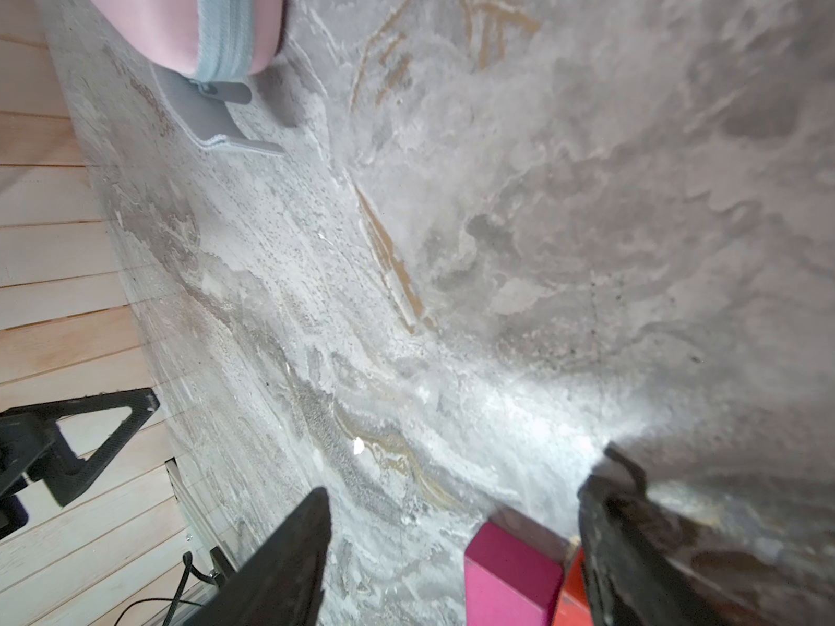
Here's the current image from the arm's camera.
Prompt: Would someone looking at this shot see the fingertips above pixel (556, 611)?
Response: Yes.

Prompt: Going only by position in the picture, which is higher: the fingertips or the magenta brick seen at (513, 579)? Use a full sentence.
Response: The fingertips are higher in the picture.

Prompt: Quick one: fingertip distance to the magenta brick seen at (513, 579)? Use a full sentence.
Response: From the end effector fingertips to the magenta brick seen at (513, 579) it is 35 millimetres.

